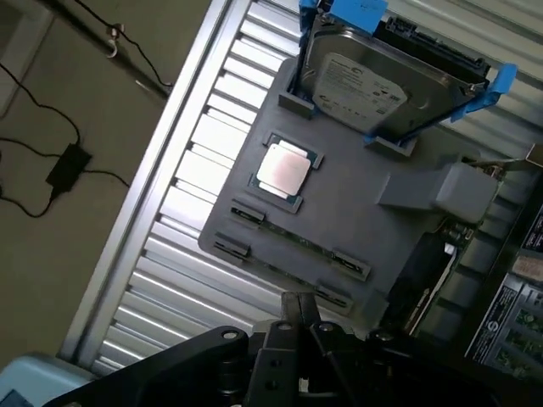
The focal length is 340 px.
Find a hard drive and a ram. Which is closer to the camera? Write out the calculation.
Hard drive: at (373, 80), depth ≈ 21.1 cm
Ram: at (297, 241), depth ≈ 32.8 cm
Compare the depths: 21.1 < 32.8
Closer to the camera: hard drive
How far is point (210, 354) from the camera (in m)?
0.093
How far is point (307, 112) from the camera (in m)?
0.302
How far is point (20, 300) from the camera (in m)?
1.238
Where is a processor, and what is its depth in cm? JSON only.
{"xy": [284, 169], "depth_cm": 31.2}
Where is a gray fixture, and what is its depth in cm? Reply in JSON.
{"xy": [357, 212], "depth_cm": 32.6}
